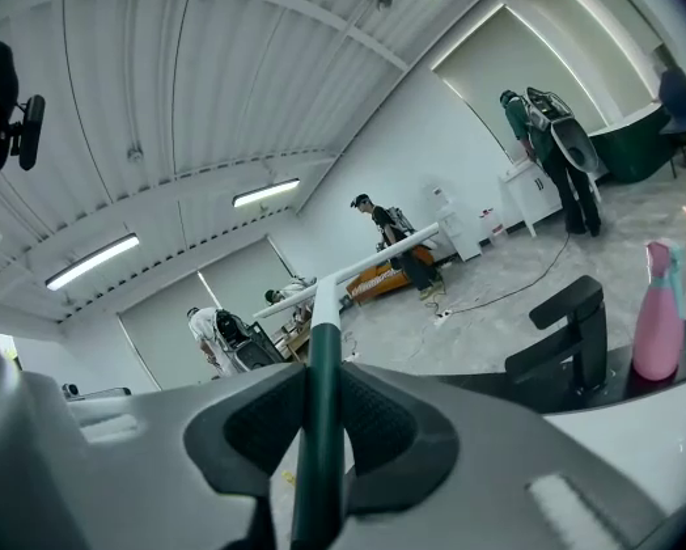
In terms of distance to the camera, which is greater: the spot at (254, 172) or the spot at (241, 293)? The spot at (241, 293).
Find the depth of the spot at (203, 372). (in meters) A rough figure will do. Approximately 2.9 m.
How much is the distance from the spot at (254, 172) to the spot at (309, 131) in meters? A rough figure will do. Approximately 1.0 m.
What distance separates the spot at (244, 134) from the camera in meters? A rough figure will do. Approximately 1.7 m.
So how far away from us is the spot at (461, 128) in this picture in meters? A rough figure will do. Approximately 2.1 m.
